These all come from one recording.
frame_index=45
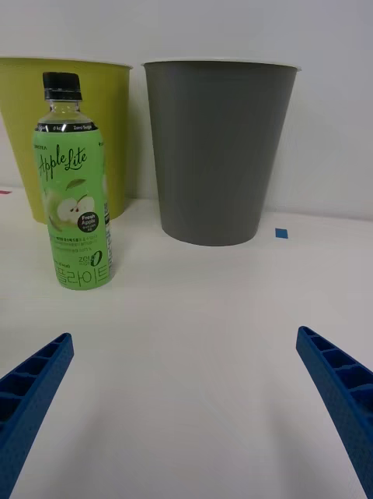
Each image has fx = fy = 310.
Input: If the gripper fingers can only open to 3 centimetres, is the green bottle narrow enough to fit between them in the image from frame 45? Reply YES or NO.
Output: NO.
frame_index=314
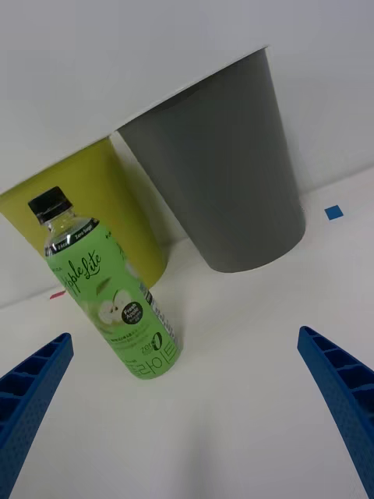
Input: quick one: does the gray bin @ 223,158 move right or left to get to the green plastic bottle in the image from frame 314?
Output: Left.
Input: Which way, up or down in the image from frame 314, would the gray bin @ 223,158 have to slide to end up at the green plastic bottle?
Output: Down.
